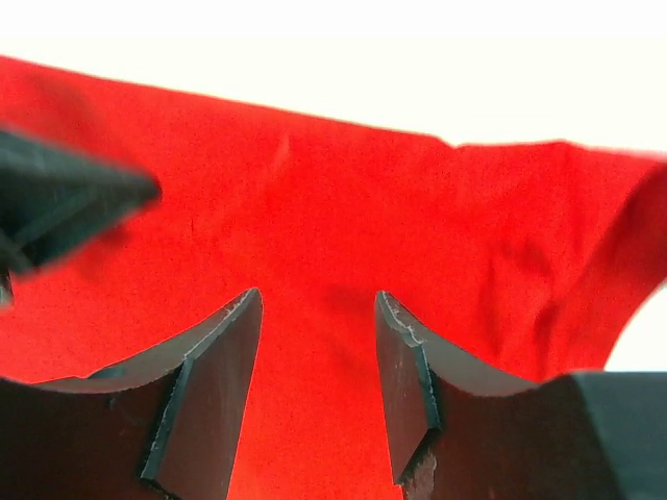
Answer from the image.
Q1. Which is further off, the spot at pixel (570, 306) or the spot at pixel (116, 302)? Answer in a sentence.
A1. The spot at pixel (116, 302) is more distant.

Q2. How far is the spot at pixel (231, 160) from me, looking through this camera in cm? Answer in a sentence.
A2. It's roughly 24.3 cm from the lens.

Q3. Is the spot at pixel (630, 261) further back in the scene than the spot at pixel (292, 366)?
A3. no

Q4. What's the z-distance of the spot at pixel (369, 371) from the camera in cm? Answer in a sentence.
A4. The camera is 23.1 cm from the spot at pixel (369, 371).

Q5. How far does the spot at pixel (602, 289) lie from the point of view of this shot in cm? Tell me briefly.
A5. Close to 20.0 cm.

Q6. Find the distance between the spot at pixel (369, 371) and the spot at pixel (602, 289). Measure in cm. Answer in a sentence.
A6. The distance is about 12.7 cm.

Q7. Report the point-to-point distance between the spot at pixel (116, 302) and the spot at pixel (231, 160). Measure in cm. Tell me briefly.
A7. Best guess: 12.5 cm.

